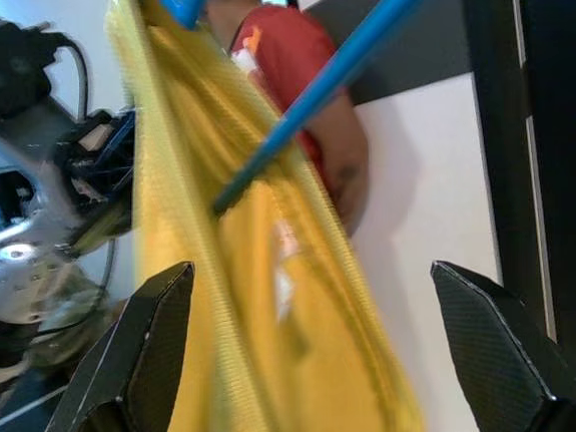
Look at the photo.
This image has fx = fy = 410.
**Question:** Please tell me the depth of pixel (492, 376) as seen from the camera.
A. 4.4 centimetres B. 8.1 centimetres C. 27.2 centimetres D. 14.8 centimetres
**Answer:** B

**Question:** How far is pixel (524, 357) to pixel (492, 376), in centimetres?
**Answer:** 1.2 centimetres

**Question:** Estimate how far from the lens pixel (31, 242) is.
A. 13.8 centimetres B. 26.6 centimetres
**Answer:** B

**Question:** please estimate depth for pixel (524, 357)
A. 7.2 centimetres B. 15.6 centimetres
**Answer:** A

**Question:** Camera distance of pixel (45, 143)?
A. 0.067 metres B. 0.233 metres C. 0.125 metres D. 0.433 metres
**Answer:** B

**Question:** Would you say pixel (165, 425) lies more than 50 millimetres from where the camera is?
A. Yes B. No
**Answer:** A

